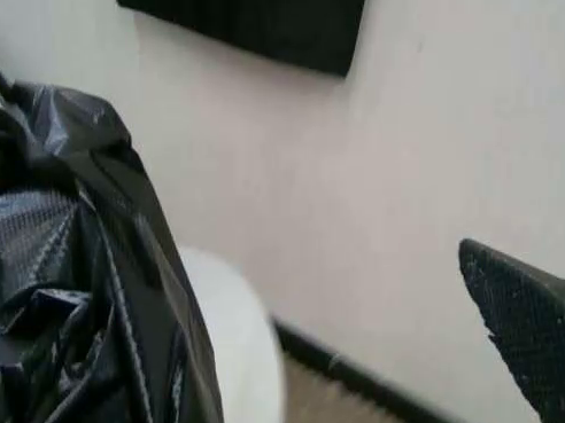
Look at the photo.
Query: Report the depth value at the point at x=402, y=161. Give it in inches. A rough figure will do. Write numbers in words.
Result: Seventeen inches
Query: Report the depth value at the point at x=172, y=68. Give it in inches. A rough figure will do. Write numbers in words.
Result: Twenty inches
Query: Report the depth value at the point at x=550, y=157. Give it in inches. A rough figure will do. Write numbers in words.
Result: Fifteen inches
Query: Report the depth value at the point at x=439, y=206. Give it in inches. A rough figure will do. Write numbers in words.
Result: Eighteen inches
Query: Report the depth value at the point at x=461, y=213. Give it in inches. A rough figure will do. Write numbers in words.
Result: Seventeen inches
Query: Report the depth value at the point at x=493, y=63. Give it in inches. A rough figure will do. Write numbers in words.
Result: Fourteen inches
